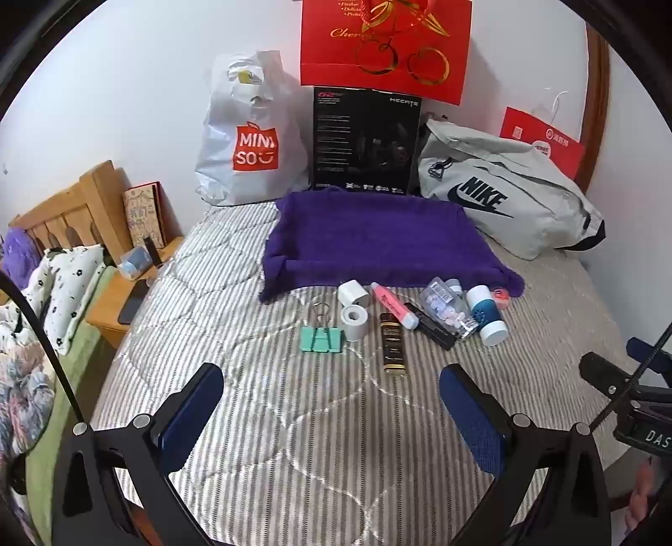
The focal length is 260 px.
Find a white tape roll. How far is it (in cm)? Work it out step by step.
Location: (353, 315)
Edges: (354, 305), (354, 340)
Span in the image = 340 - 305 = 35 px
Real span: about 3.9 cm
Distance from the camera = focal length * real span / span in the image = 260 * 3.9 / 35 = 29.0 cm
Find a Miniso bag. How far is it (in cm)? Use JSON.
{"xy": [253, 158], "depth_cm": 40.2}
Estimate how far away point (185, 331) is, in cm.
28.3
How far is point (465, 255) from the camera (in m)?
0.391
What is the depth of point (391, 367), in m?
0.250
